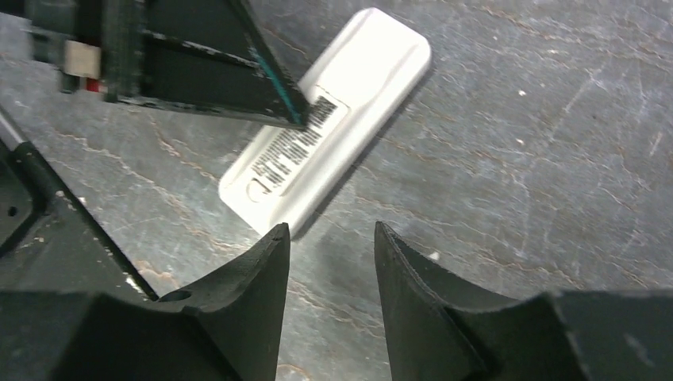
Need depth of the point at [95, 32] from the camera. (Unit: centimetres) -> About 10.2 cm
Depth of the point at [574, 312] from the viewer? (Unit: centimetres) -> About 3.3 cm
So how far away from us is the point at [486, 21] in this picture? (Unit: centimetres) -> About 18.7 cm
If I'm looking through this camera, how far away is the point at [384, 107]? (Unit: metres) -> About 0.173 m
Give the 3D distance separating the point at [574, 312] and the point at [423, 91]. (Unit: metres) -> About 0.170 m
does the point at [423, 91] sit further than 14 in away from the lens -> No
